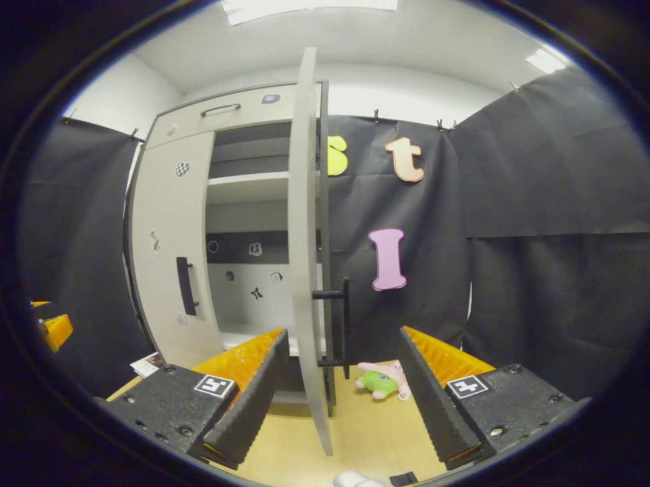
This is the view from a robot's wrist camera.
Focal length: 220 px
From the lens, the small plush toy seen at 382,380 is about 61.0 cm away.
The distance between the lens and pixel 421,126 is 100.3 cm.
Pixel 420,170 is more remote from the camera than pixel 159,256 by 56.9 cm.
